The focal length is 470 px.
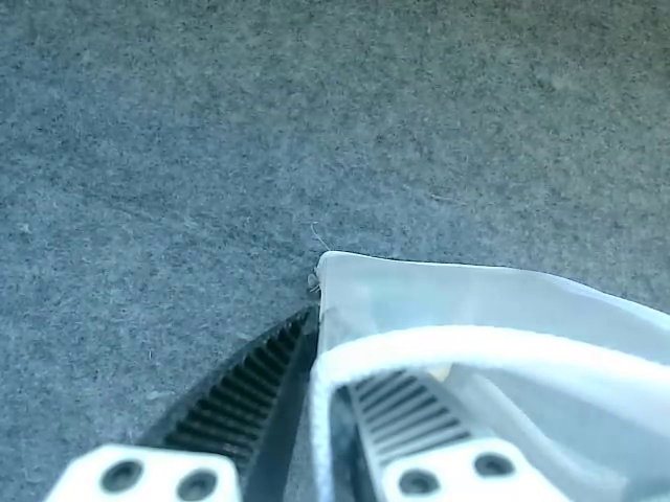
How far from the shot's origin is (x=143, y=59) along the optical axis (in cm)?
23.4

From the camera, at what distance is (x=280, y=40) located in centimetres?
24.1

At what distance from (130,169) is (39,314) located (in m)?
0.08

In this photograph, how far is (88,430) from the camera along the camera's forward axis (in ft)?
0.73

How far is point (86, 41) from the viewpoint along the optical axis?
23.2 cm

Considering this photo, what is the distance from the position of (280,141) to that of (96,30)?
104 millimetres

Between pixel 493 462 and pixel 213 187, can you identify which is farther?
pixel 213 187

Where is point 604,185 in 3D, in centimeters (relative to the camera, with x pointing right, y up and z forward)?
(14.6, 3.1, 25.4)

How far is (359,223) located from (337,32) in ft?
0.32

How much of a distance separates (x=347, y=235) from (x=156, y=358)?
0.11 metres

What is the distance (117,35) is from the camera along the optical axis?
0.23 m

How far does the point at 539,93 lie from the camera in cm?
25.3

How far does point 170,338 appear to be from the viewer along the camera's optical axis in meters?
0.23

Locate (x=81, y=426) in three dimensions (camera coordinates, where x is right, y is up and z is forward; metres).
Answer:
(-0.117, -0.086, 0.223)

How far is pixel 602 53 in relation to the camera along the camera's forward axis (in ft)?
0.84

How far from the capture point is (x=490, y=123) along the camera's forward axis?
0.25 metres

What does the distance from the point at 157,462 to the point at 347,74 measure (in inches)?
8.31

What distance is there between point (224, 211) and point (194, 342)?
65 mm

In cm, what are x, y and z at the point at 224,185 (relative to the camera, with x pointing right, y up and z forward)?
(-5.3, 2.9, 23.5)

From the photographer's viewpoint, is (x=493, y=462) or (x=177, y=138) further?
(x=177, y=138)
